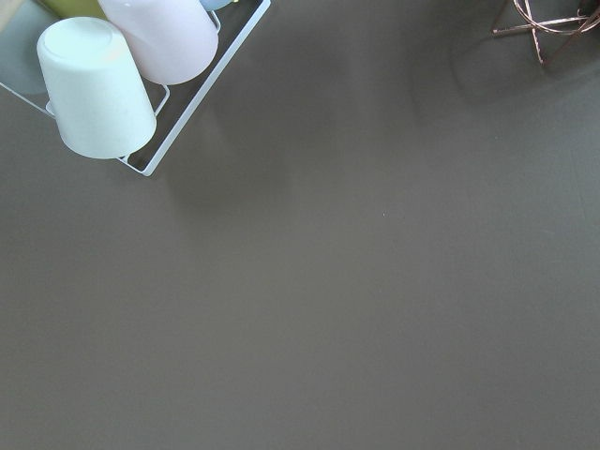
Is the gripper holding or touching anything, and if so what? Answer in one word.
Nothing
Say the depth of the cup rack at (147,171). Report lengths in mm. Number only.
444
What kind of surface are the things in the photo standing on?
They are standing on a plain, dark grey surface.
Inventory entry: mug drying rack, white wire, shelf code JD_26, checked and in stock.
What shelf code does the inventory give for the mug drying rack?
The inventory gives the shelf code as JD_26.
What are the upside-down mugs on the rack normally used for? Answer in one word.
Drinking
